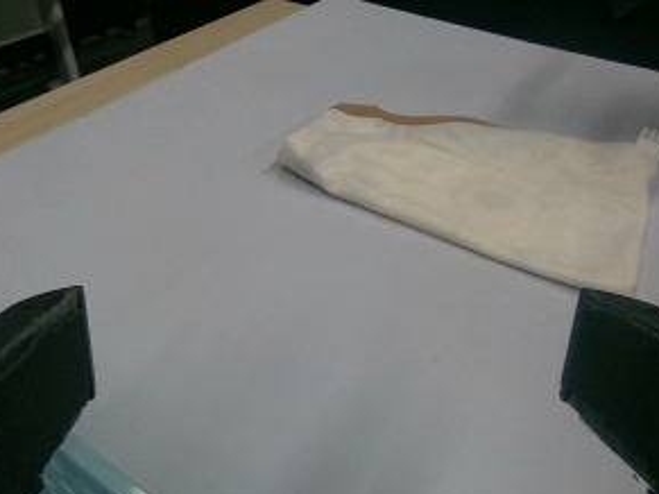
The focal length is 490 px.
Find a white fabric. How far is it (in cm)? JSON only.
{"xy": [535, 198], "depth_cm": 32.9}
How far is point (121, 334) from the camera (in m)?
0.252
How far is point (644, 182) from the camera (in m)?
0.322
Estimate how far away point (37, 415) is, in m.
0.070
